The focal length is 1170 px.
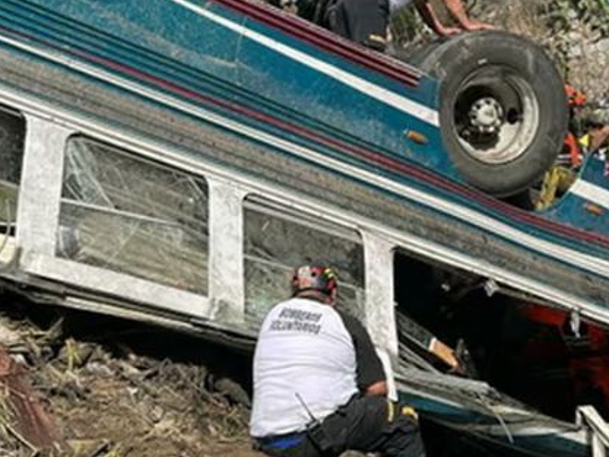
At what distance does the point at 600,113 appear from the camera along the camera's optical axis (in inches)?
497

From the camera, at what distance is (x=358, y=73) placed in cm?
520

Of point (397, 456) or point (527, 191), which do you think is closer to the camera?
point (397, 456)

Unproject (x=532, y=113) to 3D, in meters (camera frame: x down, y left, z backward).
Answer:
(-0.57, -1.13, -5.75)

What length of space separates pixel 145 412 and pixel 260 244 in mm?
836

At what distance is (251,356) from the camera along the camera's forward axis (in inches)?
212

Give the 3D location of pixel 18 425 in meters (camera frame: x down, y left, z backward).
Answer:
(0.73, 1.06, -4.46)

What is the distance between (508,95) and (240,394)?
197 cm

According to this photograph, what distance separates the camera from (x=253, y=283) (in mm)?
4962

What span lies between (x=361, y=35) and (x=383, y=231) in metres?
1.23

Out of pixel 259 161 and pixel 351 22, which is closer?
pixel 259 161

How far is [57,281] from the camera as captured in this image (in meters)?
4.49

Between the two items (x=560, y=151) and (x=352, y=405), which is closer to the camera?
(x=352, y=405)

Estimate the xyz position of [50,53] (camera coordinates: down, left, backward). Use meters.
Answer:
(-0.68, 0.97, -4.60)

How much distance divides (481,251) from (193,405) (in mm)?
1506

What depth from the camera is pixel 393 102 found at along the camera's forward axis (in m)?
5.28

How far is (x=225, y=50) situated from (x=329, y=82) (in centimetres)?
49

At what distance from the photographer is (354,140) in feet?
16.9

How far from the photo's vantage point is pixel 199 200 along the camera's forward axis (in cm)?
484

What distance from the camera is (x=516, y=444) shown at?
5.80 meters

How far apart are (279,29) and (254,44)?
13 centimetres
